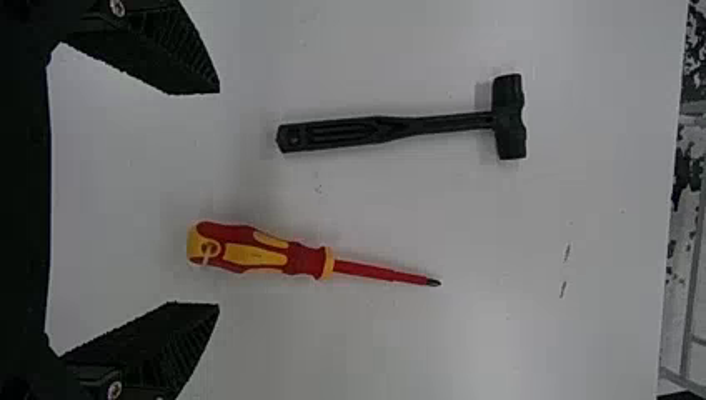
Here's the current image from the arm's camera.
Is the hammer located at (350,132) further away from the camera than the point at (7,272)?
yes
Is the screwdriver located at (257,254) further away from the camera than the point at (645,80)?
no
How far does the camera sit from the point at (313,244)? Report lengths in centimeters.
The depth is 28.0 cm.
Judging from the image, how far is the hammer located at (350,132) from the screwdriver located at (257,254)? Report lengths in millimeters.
The distance is about 108 mm.
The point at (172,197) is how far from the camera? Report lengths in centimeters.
It's roughly 24.9 cm from the lens.
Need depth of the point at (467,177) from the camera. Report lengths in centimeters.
31.2 cm from the camera.
